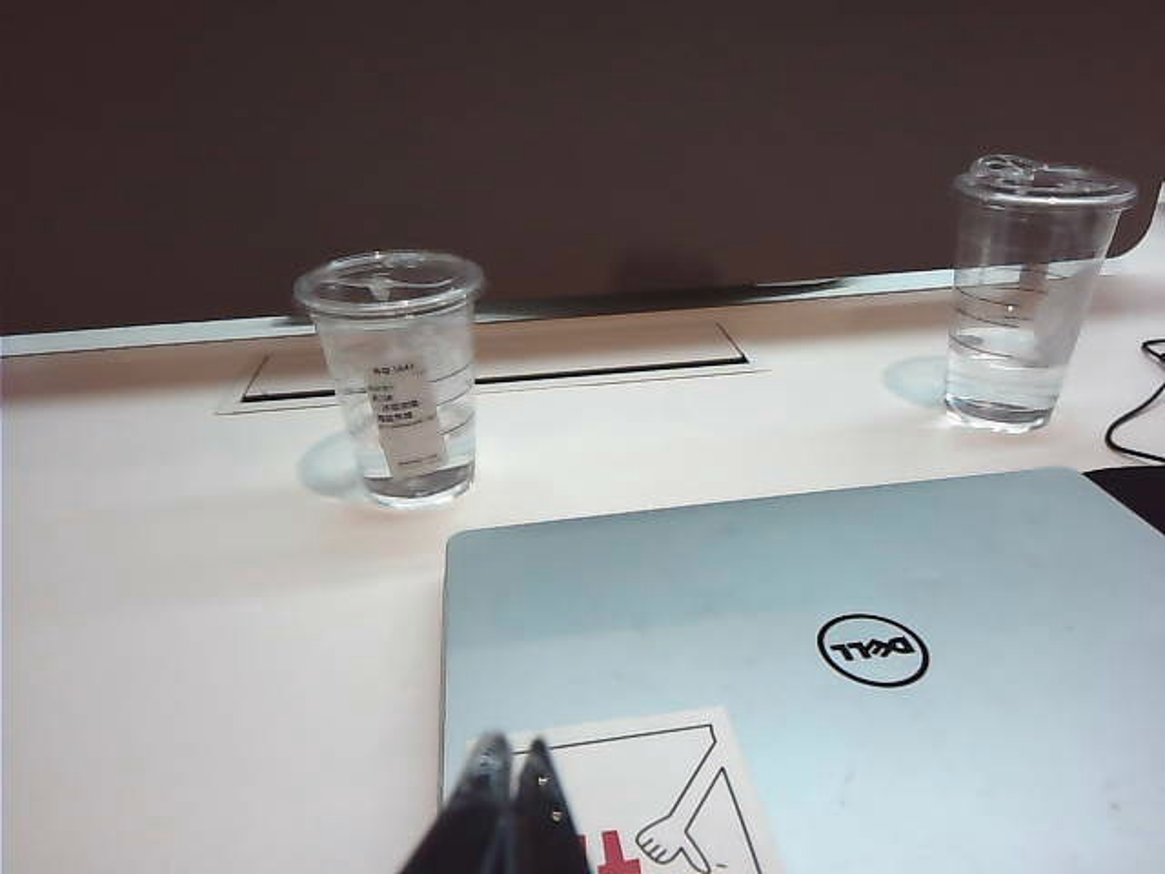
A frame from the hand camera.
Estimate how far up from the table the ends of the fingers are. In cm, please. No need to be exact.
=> 16 centimeters
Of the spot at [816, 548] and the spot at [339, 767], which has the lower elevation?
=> the spot at [339, 767]
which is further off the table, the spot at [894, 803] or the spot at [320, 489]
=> the spot at [894, 803]
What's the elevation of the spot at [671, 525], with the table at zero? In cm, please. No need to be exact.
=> 2 centimeters
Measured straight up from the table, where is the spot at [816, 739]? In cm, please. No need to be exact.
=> 2 centimeters
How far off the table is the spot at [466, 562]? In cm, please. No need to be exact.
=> 2 centimeters
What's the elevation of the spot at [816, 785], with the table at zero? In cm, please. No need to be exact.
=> 2 centimeters
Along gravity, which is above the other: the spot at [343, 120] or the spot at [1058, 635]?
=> the spot at [343, 120]
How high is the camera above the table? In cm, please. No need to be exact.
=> 24 centimeters
